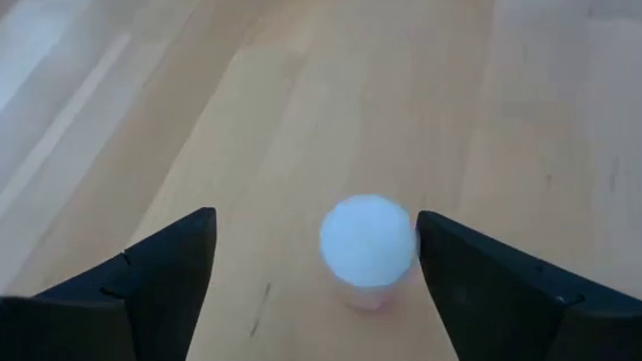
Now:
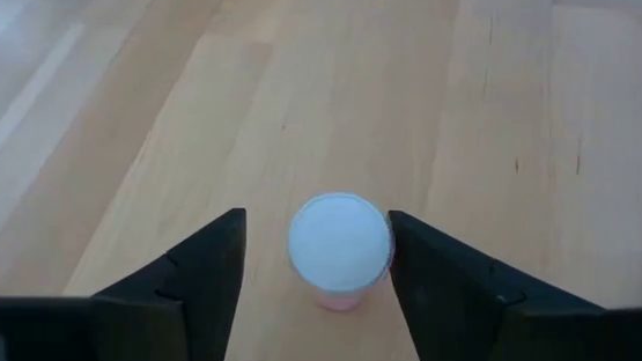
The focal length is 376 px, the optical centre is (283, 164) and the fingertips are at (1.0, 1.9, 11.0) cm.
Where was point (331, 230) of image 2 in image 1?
[360, 229]
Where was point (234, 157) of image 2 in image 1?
[265, 163]
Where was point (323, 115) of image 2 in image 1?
[353, 124]
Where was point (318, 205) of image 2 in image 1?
[346, 206]
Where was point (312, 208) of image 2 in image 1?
[341, 209]
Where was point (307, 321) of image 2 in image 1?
[336, 318]
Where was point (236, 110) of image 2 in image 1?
[269, 118]
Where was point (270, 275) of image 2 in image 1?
[301, 273]
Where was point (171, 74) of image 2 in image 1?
[209, 84]
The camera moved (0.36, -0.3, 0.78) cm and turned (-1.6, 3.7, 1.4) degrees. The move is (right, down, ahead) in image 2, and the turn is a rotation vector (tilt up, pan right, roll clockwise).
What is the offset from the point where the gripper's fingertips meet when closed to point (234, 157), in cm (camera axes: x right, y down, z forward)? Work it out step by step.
In image 1: (265, 163)
Lens distortion: small
Corrected for the turn = (265, 163) rotated by (1.6, -3.7, -1.4) degrees = (240, 153)
Shift in x = 240 − 234 = 6 px, too small to triangulate
Depth by eye ≈ 18.3 cm
Right of the camera = (x − centre x) × depth / focal length = (234 − 283) × 18.3 / 376 = -2.4 cm
Down from the camera = (y − centre y) × depth / focal length = (157 − 164) × 18.3 / 376 = -0.3 cm
Offset = (right, down, depth) − fingertips = (-2.4, -0.3, 18.3) − (1.0, 1.9, 11.0) = (-3.4, -2.2, 7.3) cm
Would the fingertips close on that exact spot? no
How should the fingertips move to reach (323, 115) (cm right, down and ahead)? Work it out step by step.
In image 1: (353, 124)
Lens distortion: small
Corrected for the turn = (353, 124) rotated by (1.6, -3.7, -1.4) degrees = (327, 112)
Shift in x = 327 − 323 = 4 px, too small to triangulate
Depth by eye ≈ 18.8 cm
Right of the camera = (x − centre x) × depth / focal length = (323 − 283) × 18.8 / 376 = 2.0 cm
Down from the camera = (y − centre y) × depth / focal length = (115 − 164) × 18.8 / 376 = -2.5 cm
Offset = (right, down, depth) − fingertips = (2.0, -2.5, 18.8) − (1.0, 1.9, 11.0) = (1.0, -4.4, 7.8) cm
Would the fingertips close on that exact spot? no
